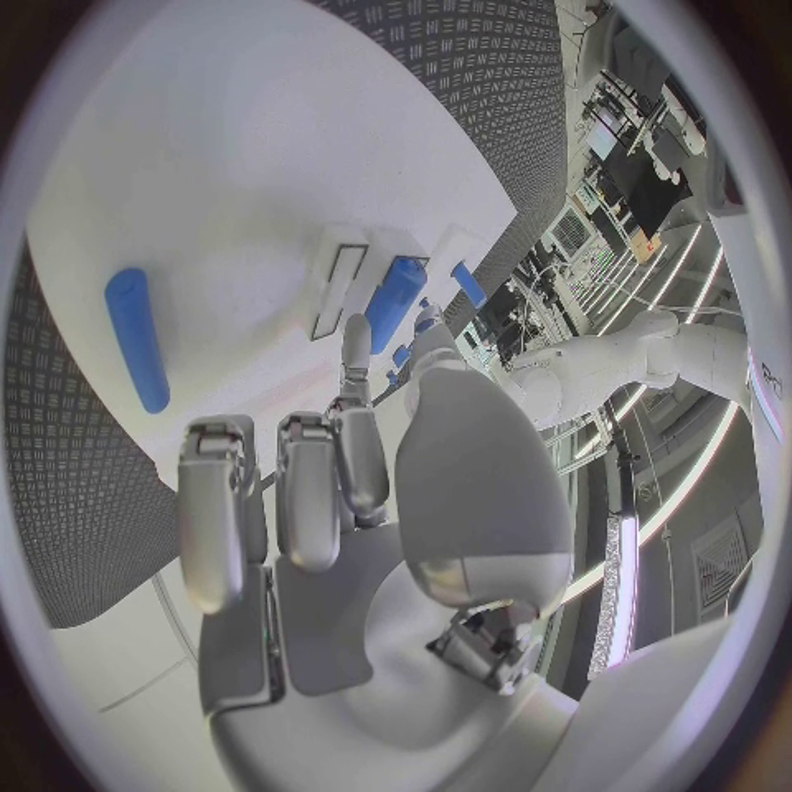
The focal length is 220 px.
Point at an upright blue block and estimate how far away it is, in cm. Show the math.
Location: (395, 301)
Opposite edges: (375, 294), (407, 312)
Apparent size = √((407 - 375)² + (312 - 294)²) = 37 px
Real size ≈ 2.2 cm
Distance from the camera = focal length × real size / apparent size = 220 × 2.2 / 37 = 13.1 cm
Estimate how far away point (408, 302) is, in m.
0.14
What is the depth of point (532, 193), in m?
0.22
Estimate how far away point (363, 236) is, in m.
0.10
